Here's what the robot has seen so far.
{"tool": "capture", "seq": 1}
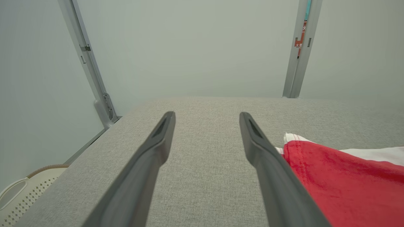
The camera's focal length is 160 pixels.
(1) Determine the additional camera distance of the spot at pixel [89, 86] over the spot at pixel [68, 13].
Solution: 13.9 cm
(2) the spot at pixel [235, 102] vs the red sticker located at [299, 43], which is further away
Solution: The red sticker located at [299, 43]
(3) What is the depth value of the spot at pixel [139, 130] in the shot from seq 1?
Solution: 36.2 cm
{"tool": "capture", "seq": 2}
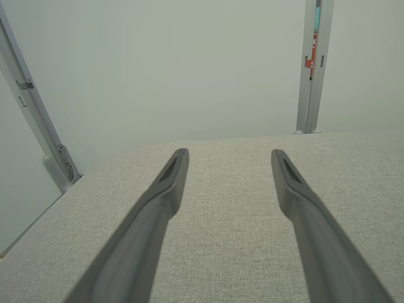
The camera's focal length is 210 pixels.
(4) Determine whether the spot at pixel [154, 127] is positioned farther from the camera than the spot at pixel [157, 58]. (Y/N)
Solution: Y
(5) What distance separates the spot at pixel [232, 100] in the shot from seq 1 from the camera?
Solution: 45.7 cm
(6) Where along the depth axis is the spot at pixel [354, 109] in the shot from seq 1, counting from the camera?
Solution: 37.5 cm
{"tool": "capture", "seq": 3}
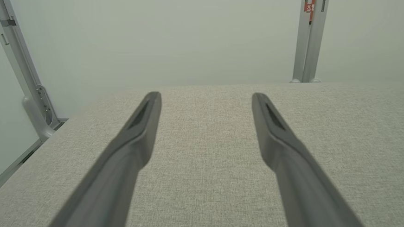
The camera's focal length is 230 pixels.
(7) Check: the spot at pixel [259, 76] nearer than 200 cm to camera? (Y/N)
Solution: Y
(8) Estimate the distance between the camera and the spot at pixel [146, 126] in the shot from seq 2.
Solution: 81.5 cm
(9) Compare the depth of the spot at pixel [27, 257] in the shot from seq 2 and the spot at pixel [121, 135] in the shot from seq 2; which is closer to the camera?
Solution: The spot at pixel [27, 257] in the shot from seq 2
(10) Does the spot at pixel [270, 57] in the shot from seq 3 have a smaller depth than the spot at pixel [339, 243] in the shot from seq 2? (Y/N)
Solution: N
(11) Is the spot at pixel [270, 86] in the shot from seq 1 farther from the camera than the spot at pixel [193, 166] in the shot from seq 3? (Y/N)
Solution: Y
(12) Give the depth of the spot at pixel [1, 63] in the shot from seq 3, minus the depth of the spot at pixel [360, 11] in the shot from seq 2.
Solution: 12.9 cm
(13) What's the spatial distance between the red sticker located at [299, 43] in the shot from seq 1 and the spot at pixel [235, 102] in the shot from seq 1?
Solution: 44.3 cm
